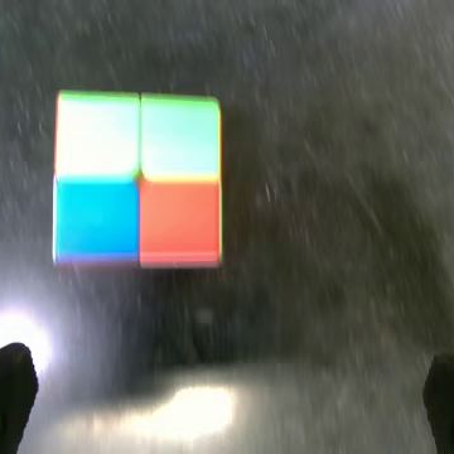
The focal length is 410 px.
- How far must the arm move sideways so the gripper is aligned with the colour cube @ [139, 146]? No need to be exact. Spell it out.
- One inch left
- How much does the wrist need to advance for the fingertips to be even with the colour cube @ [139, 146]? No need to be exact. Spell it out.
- Two inches
